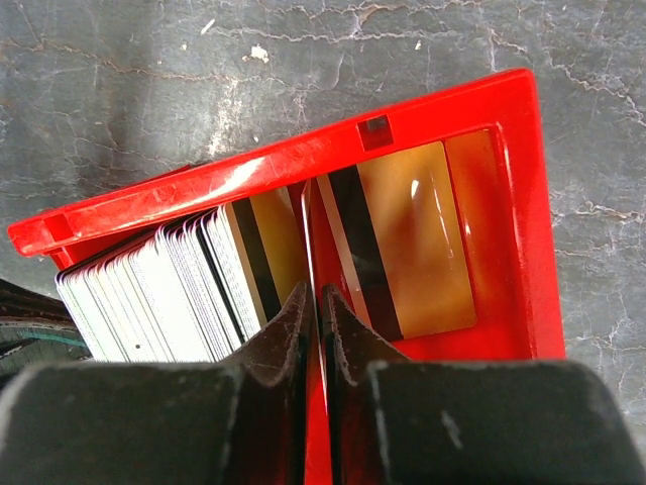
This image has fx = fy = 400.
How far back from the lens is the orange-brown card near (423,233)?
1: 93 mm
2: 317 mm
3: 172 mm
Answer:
3
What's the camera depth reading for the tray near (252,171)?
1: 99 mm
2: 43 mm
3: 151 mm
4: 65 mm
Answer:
1
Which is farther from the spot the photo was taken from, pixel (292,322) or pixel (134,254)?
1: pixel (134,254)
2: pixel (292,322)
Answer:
1
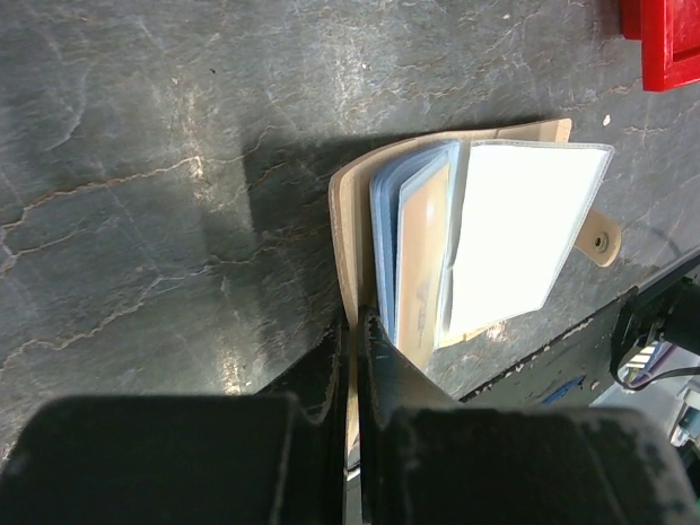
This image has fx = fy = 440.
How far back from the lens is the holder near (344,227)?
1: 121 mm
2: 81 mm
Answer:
1
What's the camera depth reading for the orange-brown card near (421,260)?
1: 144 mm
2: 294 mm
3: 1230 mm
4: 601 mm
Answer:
1
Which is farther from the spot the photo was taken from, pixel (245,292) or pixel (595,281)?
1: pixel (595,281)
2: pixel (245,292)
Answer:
1
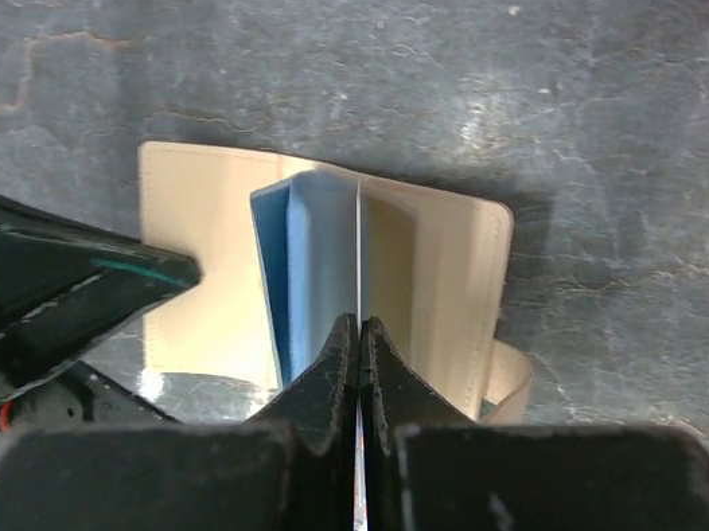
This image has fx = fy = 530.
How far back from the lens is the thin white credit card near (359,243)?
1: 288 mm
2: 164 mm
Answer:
2
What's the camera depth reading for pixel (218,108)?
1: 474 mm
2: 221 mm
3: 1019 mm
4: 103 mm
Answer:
2
